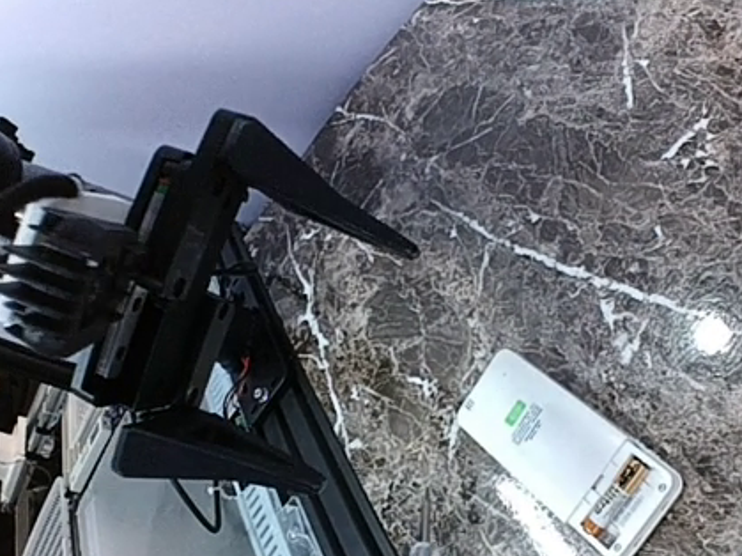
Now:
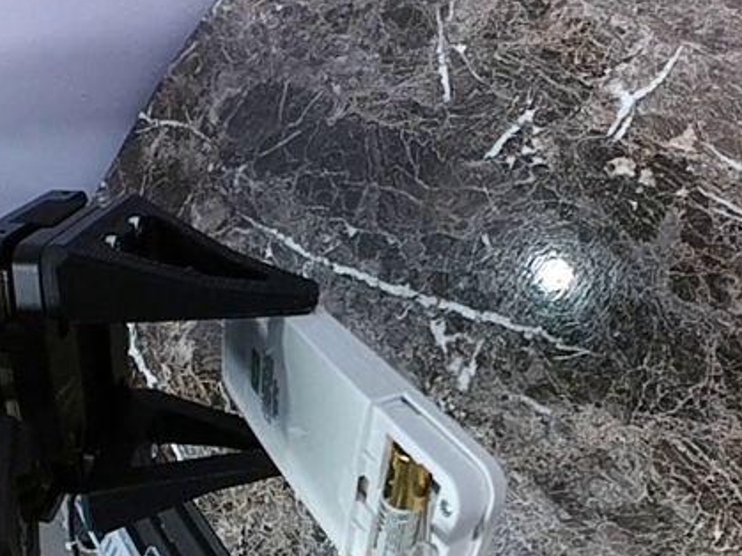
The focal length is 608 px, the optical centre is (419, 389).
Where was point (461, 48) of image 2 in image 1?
[644, 62]
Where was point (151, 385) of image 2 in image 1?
[322, 347]
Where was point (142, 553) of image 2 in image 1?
[284, 502]
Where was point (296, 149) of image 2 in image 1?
[487, 144]
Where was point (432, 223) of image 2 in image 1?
[610, 214]
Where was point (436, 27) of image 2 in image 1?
[622, 43]
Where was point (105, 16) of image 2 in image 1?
[310, 14]
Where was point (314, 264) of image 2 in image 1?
[496, 245]
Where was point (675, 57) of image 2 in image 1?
out of view
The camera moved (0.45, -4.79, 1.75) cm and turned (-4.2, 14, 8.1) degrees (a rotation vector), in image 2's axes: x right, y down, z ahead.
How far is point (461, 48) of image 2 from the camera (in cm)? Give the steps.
Same point in image 1: (644, 62)
Lens distortion: too large to triangulate
Estimated depth ≈ 34.6 cm
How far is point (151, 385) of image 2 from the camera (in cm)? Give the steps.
Same point in image 1: (322, 347)
Lens distortion: too large to triangulate
Estimated depth ≈ 45.4 cm
